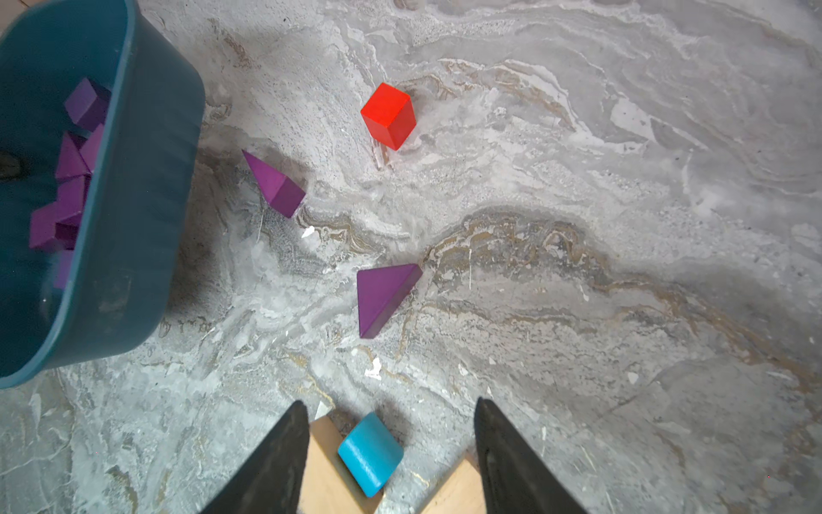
To make space for a caption beside the purple wedge brick near x=87, y=102, away from the red cube near x=386, y=113, should the image be padded on the right or left edge?
left
Which side of the purple wedge brick near x=87, y=102 would I tap, right or left as seen in the image, to move it closer to the red cube near x=386, y=113?
left
